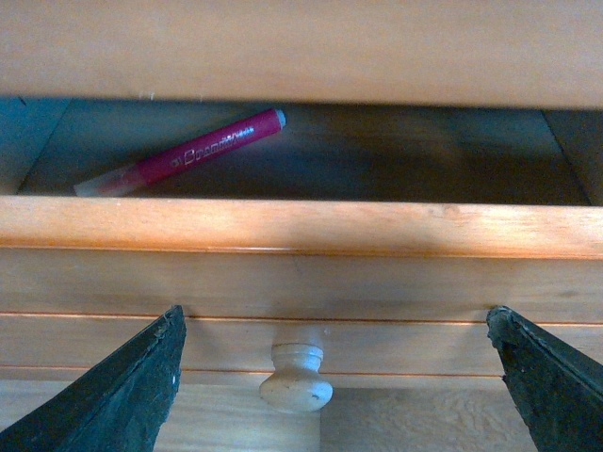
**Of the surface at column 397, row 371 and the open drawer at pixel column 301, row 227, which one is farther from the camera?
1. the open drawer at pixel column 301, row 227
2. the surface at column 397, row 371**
2

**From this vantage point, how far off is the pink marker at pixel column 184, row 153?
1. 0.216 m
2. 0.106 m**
1

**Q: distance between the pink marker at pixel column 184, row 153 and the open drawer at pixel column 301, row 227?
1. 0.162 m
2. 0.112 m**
1

